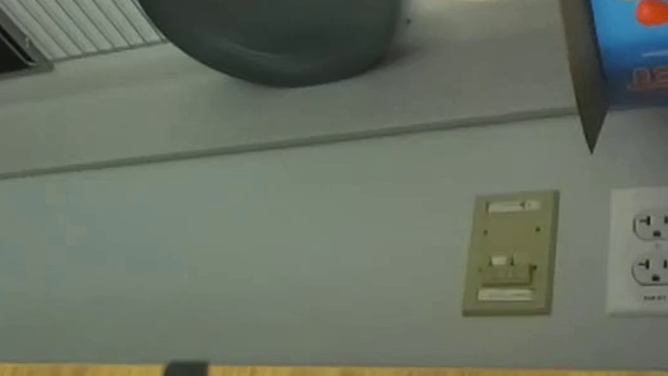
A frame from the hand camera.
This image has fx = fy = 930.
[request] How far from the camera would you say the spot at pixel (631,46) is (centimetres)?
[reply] approx. 65.0 cm
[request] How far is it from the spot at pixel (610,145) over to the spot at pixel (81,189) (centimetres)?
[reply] approx. 56.3 cm
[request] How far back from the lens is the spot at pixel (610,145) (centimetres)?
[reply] approx. 79.4 cm
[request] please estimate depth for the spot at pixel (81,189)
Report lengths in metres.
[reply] approx. 1.031 m
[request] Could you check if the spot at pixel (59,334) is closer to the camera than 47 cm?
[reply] no
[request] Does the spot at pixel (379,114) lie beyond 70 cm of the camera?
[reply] yes
